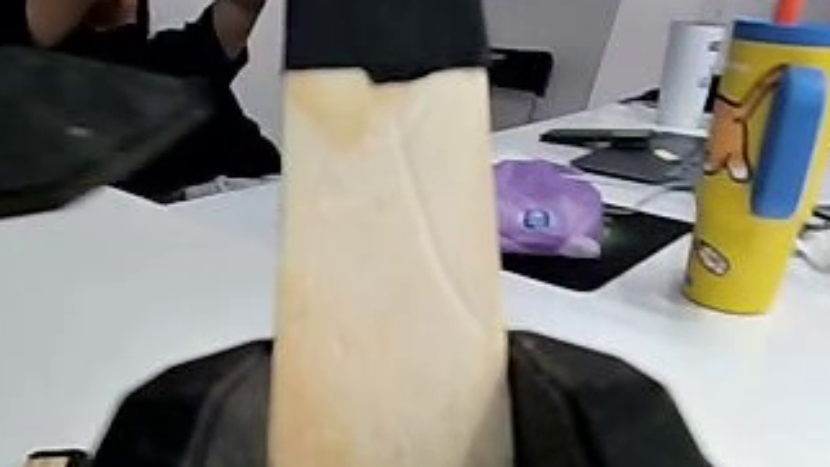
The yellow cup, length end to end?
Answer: 19.9 centimetres
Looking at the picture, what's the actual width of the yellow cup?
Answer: 8.2 centimetres
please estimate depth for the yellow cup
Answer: 50.0 centimetres
